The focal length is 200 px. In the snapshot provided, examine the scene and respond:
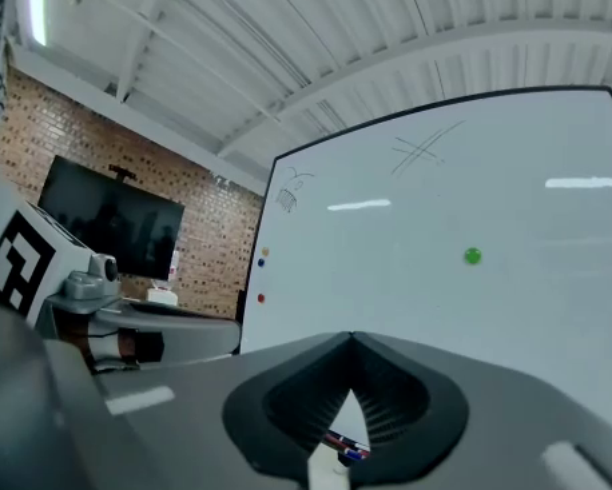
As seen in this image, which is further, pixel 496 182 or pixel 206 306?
pixel 206 306

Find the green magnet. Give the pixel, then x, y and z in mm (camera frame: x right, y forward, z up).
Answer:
(472, 257), at (302, 291, -28)

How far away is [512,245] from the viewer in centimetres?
24.1

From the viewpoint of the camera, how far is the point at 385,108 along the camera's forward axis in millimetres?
1661

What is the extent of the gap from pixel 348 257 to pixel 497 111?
52.5 cm

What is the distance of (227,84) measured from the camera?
159.4 cm

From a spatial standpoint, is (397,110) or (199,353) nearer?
(199,353)

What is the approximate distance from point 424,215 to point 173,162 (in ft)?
10.14

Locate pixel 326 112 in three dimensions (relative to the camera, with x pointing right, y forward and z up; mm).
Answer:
(166, 1884, 1399)

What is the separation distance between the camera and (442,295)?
316mm

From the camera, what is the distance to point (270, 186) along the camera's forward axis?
2.704 feet

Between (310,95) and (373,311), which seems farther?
(310,95)

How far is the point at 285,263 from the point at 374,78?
5.496 feet

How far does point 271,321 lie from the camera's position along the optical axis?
2.059ft

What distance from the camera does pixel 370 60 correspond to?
1.18 m

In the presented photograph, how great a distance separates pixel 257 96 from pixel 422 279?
234.9 centimetres

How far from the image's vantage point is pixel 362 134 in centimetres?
55.0

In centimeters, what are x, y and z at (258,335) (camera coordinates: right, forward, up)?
(-16.4, 66.1, -30.0)
